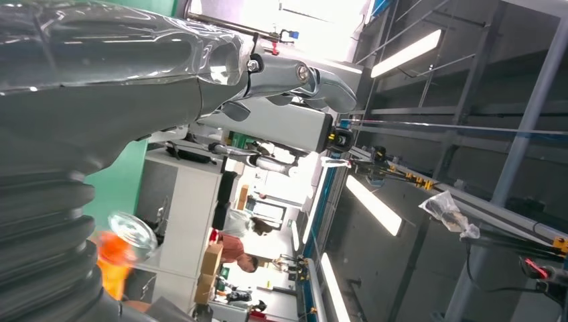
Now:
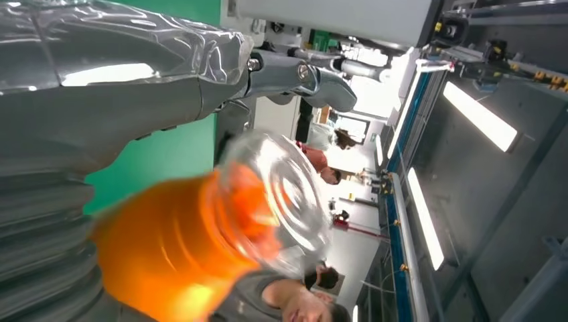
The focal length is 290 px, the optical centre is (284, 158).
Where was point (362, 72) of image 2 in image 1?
[274, 167]
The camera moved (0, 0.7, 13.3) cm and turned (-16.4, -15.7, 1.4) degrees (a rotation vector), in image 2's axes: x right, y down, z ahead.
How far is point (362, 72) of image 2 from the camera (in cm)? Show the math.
In image 1: (274, 167)
Lens distortion: small
Corrected for the turn = (274, 167) rotated by (16.4, 15.7, -1.4) degrees = (356, 80)
Disparity in y = 80 − 72 = 8 px, too small to triangulate
Estimated depth ≈ 140.9 cm
